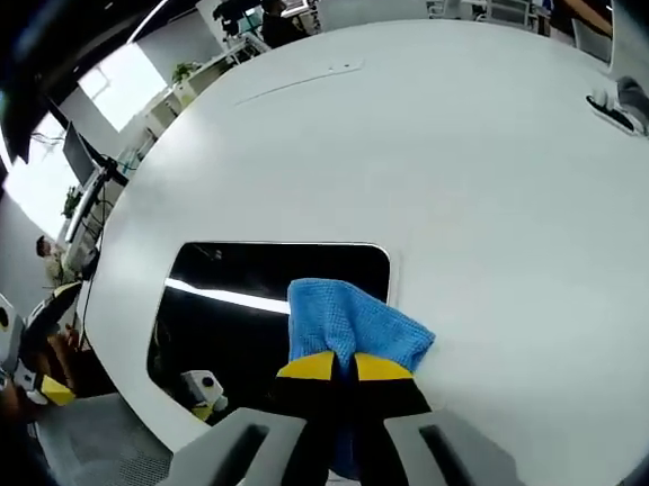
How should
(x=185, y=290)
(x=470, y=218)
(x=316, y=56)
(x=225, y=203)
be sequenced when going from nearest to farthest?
(x=470, y=218) < (x=185, y=290) < (x=225, y=203) < (x=316, y=56)

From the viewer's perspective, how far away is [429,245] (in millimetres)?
148

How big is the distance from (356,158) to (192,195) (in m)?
0.228

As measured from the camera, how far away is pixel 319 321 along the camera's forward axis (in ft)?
0.408

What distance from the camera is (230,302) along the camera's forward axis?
6.87 inches

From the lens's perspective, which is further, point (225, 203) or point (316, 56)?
point (316, 56)

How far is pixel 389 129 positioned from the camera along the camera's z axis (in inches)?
8.64

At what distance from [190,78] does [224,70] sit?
67.7 cm

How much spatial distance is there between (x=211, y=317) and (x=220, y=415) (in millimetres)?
82

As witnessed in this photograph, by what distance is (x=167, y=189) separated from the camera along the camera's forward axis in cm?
34.2

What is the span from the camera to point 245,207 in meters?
0.230

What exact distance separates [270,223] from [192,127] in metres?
0.487

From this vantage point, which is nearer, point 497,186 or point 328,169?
point 497,186

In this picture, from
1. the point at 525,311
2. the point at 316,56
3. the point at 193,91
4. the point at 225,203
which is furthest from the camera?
the point at 193,91

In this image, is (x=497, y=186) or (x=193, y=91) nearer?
(x=497, y=186)

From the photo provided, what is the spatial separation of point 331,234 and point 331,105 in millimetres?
210

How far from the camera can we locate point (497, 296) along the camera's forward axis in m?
0.116

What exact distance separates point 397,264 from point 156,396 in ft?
0.856

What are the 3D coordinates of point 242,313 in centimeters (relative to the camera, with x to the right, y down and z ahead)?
(-6.2, 5.3, 16.6)

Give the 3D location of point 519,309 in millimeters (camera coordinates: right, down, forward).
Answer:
(121, 41, 106)

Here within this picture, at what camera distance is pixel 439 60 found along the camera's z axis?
28.9 cm

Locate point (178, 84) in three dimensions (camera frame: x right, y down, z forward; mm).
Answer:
(-2400, -2601, 2682)

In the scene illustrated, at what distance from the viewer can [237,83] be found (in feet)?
1.854
